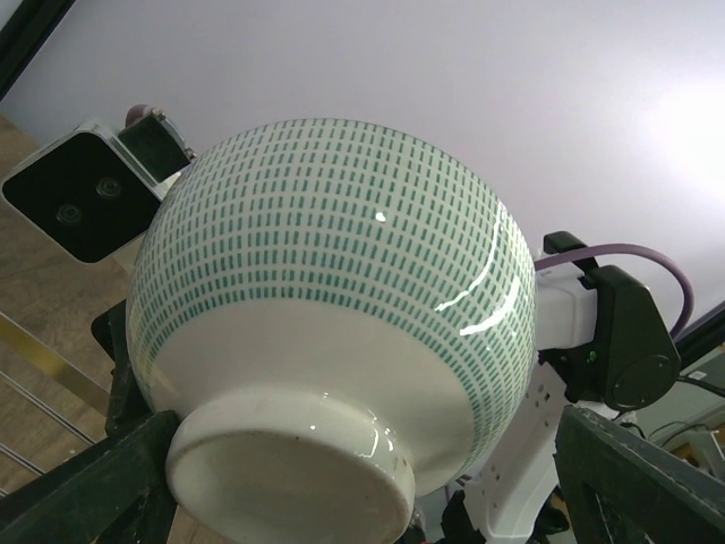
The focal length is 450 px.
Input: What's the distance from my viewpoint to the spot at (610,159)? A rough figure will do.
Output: About 26 in.
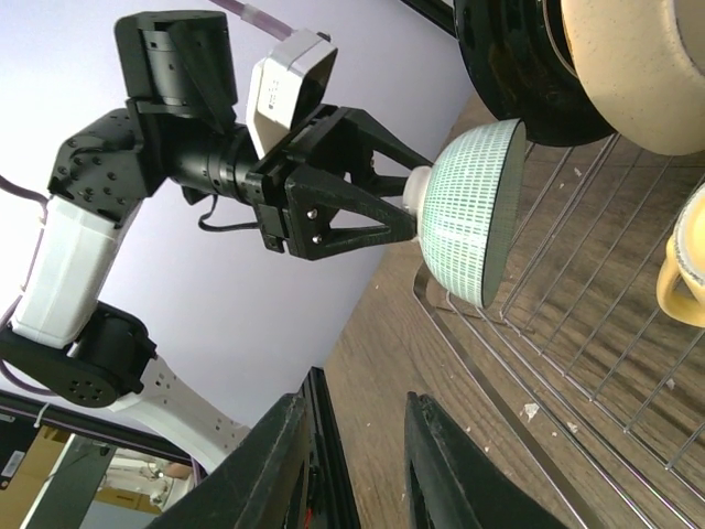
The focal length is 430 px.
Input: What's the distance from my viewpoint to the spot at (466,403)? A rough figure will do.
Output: About 17 in.
